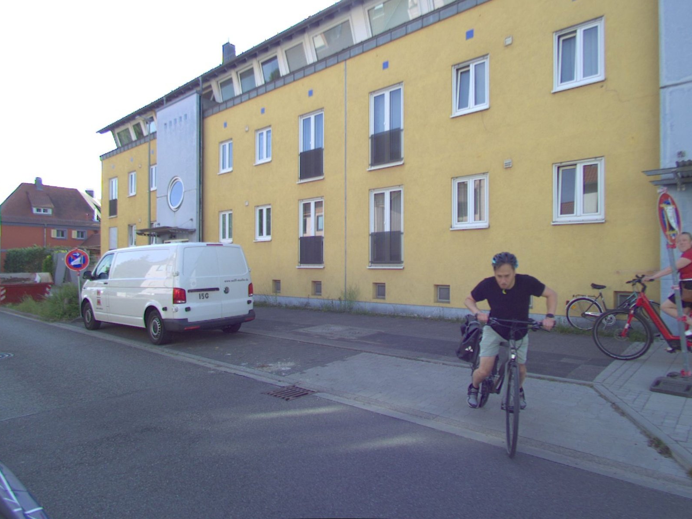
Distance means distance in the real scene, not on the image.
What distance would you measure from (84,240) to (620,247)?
2059 inches

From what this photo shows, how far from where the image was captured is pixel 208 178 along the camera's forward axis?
18.1 meters

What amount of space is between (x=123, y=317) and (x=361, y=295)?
6.32 m

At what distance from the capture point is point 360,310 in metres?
12.2

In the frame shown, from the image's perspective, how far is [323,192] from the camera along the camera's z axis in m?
13.7

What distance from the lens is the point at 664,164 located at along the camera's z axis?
316 inches

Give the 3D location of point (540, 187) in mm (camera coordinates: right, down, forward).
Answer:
(4272, -1538, 9504)

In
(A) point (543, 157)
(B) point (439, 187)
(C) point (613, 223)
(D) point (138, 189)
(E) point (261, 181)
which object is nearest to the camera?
(C) point (613, 223)

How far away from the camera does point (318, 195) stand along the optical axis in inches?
546

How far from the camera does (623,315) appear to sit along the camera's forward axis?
596 cm

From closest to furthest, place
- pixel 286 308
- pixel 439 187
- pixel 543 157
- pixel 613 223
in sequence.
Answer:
pixel 613 223
pixel 543 157
pixel 439 187
pixel 286 308

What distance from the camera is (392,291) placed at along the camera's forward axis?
12.0 metres

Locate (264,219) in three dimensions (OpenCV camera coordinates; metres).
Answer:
(-2.96, -1.43, 15.77)

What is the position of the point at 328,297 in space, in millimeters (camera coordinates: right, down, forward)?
(-549, 1149, 13530)

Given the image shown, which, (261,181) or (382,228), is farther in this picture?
(261,181)

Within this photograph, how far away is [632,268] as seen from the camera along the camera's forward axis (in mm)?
8376

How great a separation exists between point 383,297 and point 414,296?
1.10 meters

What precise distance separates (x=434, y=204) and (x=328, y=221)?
3.75m

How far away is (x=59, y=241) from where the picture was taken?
46.0 m

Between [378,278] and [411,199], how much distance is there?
2366 mm

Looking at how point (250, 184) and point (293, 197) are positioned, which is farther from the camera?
point (250, 184)

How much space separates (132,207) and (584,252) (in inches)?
847

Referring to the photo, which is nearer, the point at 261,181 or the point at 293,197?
the point at 293,197
